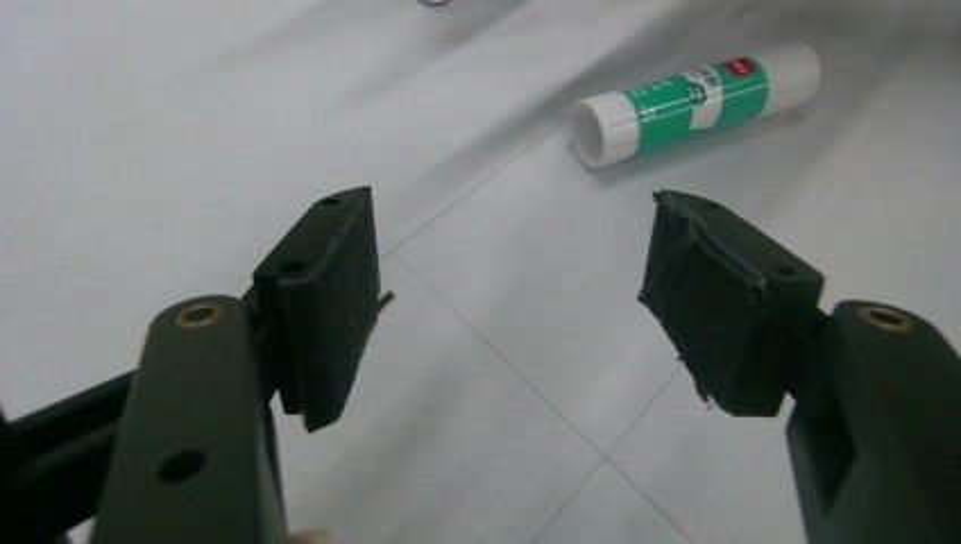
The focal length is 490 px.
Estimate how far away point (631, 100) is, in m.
0.171
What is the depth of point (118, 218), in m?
0.169
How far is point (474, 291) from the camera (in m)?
0.160
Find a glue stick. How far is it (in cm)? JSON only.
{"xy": [631, 121], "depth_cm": 17.0}
